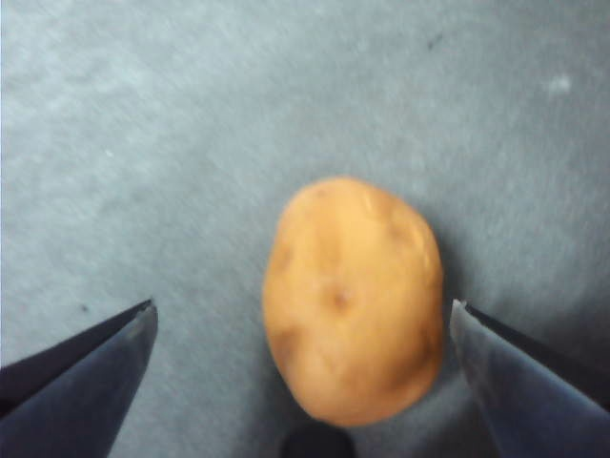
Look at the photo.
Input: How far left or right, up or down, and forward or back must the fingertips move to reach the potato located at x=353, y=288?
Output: Right 0.012 m, up 0.011 m, back 0.005 m.
